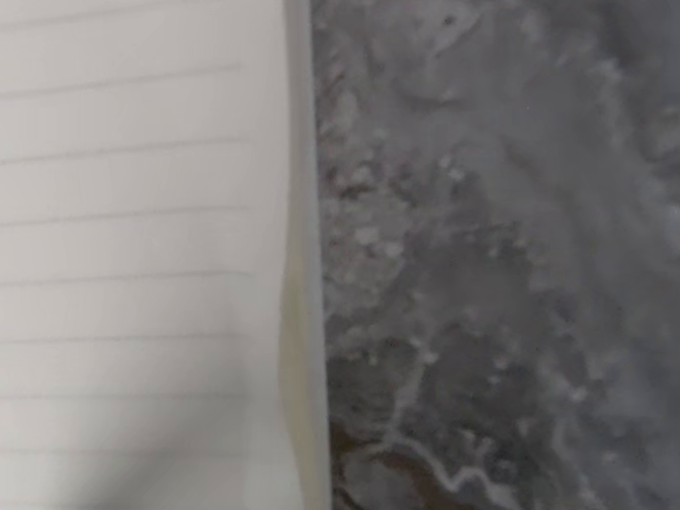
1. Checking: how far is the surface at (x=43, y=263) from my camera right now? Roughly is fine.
9cm
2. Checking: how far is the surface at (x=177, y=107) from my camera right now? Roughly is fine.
9cm
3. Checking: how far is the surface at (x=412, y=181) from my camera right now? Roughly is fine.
9cm
